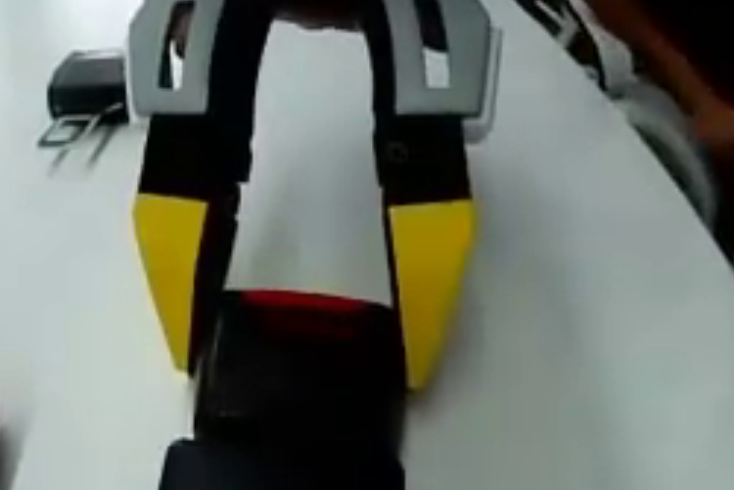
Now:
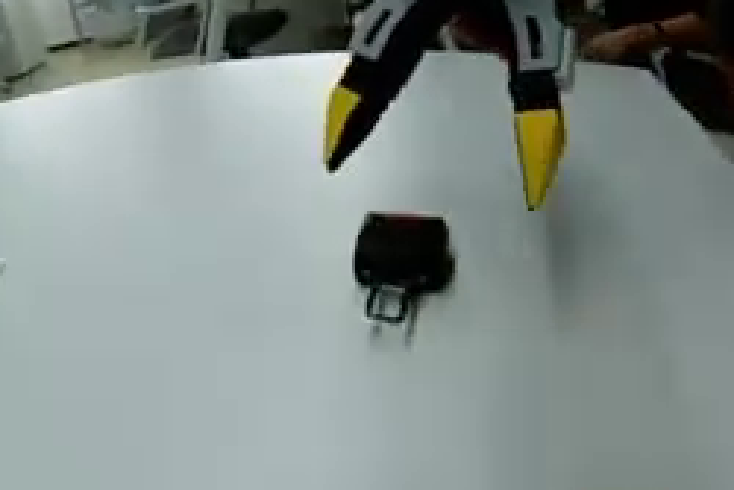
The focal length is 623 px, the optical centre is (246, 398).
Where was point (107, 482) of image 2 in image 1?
out of view
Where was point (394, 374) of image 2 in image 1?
[68, 199]
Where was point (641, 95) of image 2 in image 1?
out of view
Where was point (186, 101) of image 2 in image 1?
out of view
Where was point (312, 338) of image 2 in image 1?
out of view
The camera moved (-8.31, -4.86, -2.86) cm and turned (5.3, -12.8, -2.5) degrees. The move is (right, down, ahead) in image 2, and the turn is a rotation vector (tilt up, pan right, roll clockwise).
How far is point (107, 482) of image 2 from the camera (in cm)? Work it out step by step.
Match in image 1: out of view, so can't triangulate
Depth ≈ 26.5 cm
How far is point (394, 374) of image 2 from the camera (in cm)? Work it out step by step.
Match in image 1: (68, 199)
Lens distortion: too large to triangulate
Depth ≈ 28.0 cm
